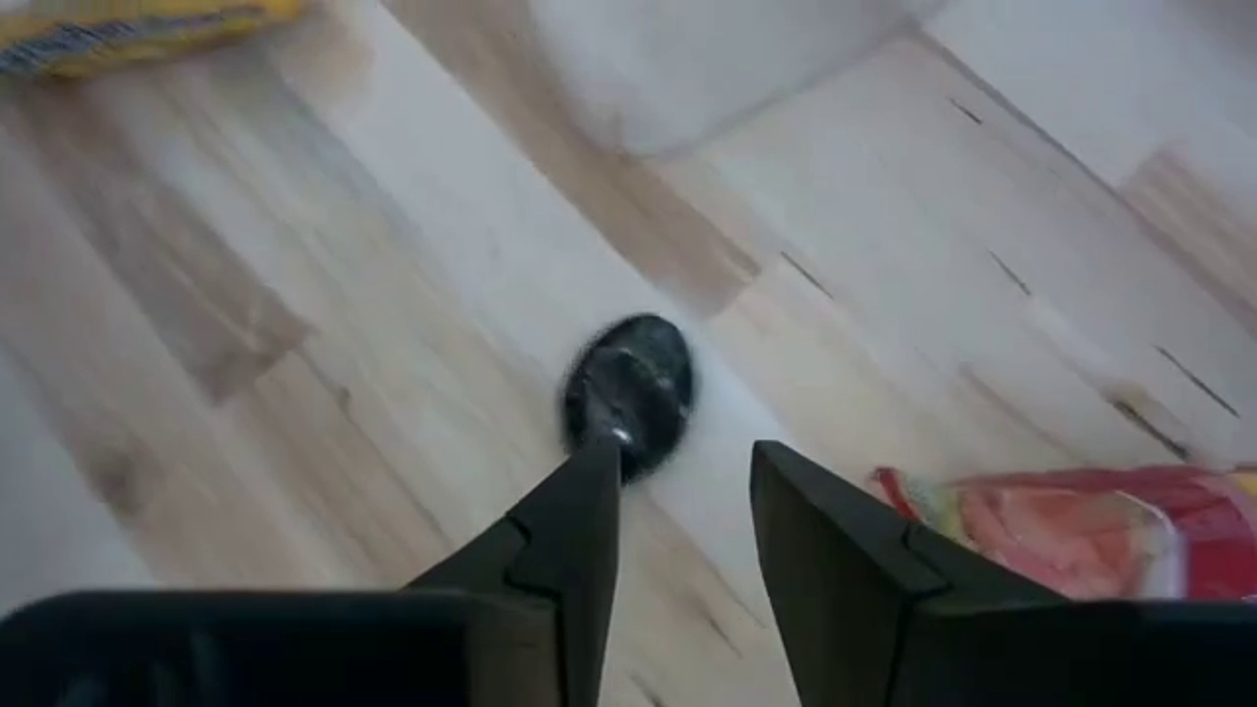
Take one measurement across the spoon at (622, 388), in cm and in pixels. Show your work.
Actual size ≈ 4.0 cm
Edges: (575, 358), (684, 428)
Size in pixels = √((684 - 575)² + (428 - 358)²) = 130 px
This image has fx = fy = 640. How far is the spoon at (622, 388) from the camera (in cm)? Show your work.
Depth = focal length · actual size / size in pixels = 640 · 4.0 / 130 = 19.7 cm
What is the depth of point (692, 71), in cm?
22.0
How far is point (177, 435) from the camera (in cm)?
20.3
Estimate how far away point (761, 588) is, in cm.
18.5
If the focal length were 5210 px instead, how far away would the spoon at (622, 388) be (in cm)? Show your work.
Depth = focal length · actual size / size in pixels = 5210 · 4.0 / 130 = 160.3 cm
